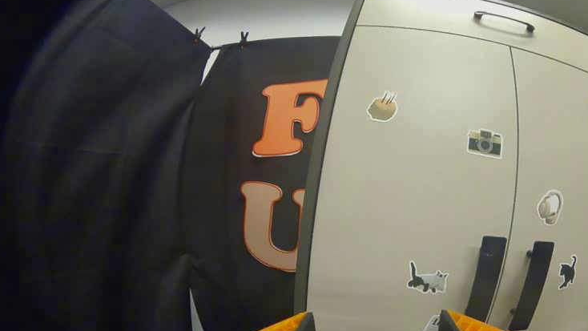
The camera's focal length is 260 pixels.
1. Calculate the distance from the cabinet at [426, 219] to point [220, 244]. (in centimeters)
74.7
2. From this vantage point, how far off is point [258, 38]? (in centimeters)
110.5
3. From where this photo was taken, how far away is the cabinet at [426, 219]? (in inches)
10.2
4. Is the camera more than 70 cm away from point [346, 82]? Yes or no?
No.
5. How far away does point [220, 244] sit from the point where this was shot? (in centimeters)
83.4
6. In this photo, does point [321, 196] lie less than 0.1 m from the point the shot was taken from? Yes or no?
No.
